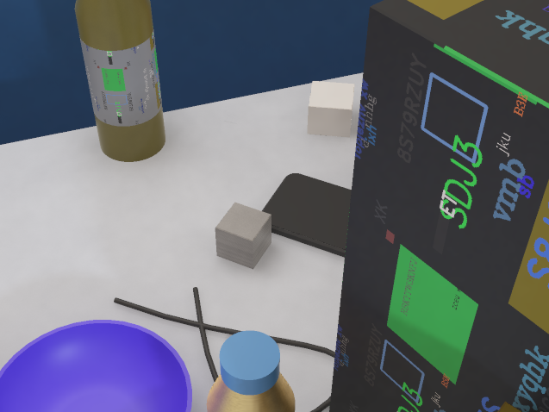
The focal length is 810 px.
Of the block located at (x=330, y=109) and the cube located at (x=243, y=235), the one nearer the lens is the cube.
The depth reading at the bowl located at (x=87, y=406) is fifty-three centimetres.
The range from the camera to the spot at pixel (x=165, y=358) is fifty-three centimetres.
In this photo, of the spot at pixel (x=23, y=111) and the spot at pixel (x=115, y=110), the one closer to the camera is the spot at pixel (x=115, y=110).
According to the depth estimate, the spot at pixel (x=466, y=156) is twenty-nine centimetres from the camera.
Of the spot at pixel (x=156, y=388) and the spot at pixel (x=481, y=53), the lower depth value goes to the spot at pixel (x=481, y=53).
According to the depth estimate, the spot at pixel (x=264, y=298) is sixty-one centimetres from the camera.
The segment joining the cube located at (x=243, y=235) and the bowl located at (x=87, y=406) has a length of seventeen centimetres.
